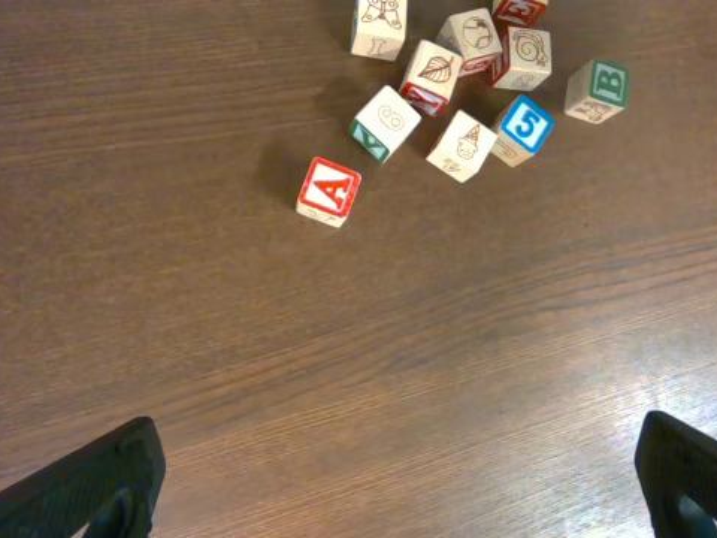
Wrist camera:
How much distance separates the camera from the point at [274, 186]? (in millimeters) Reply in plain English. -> The camera's distance to the point at [274, 186] comes out to 310 mm.
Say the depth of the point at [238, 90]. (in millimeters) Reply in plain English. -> Measured from the camera, the point at [238, 90] is 312 mm away.
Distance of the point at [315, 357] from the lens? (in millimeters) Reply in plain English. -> The point at [315, 357] appears at a camera distance of 305 mm.
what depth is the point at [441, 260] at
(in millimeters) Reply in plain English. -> The photo places the point at [441, 260] at a depth of 322 mm.
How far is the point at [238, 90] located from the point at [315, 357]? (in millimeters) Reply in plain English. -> The point at [238, 90] and the point at [315, 357] sit about 174 mm from each other.
